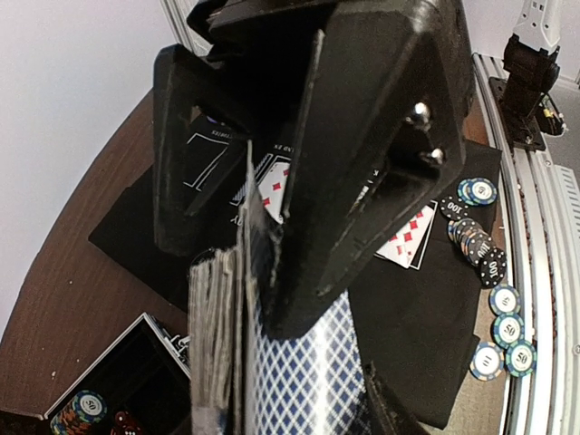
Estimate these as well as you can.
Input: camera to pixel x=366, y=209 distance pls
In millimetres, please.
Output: 88 mm
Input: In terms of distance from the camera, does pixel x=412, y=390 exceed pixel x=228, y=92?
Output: yes
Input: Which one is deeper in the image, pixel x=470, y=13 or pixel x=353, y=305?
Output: pixel x=470, y=13
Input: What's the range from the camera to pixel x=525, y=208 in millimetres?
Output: 327 mm
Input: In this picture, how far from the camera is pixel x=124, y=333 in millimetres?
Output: 276 mm
